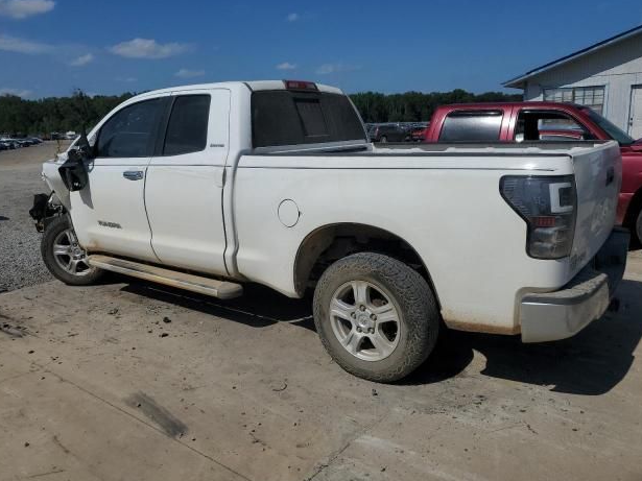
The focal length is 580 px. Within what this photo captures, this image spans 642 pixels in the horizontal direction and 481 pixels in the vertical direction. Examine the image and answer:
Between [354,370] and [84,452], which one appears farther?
[354,370]

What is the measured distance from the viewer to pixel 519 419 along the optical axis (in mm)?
3322

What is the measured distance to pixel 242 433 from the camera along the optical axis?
3.28 meters

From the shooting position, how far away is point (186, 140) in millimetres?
4733

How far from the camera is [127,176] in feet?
16.7

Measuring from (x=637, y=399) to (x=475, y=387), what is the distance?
95 centimetres

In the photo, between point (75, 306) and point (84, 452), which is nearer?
point (84, 452)

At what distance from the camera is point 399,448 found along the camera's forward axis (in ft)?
10.1

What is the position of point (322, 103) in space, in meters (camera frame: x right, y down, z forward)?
(0.01, -1.25, 5.30)

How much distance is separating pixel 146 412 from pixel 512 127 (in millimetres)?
5441

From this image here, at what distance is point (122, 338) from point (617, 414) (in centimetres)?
361

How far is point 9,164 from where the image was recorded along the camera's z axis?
3535cm

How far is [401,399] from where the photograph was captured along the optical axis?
3.62 meters

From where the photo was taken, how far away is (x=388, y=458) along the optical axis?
2989 mm

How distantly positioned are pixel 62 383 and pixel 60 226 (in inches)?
106

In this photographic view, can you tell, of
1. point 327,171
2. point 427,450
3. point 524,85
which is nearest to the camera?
point 427,450

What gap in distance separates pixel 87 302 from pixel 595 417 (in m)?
4.59

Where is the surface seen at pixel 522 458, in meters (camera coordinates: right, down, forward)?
(1.02, 1.10, 2.94)

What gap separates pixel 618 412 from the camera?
133 inches

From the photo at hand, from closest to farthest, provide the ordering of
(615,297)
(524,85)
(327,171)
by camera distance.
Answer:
1. (327,171)
2. (615,297)
3. (524,85)

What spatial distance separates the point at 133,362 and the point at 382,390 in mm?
1855

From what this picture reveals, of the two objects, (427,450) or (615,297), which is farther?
(615,297)

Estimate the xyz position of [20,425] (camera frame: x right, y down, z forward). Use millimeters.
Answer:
(-1774, 1090, 3432)
